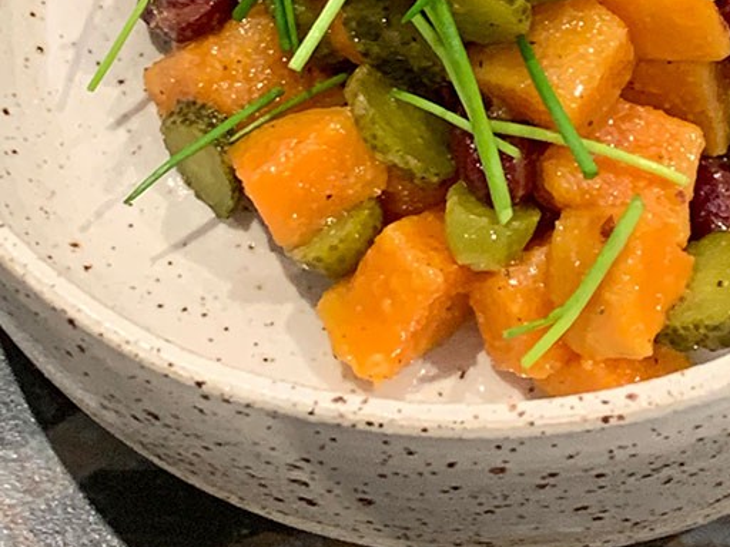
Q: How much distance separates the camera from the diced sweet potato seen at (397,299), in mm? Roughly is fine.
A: 252 millimetres
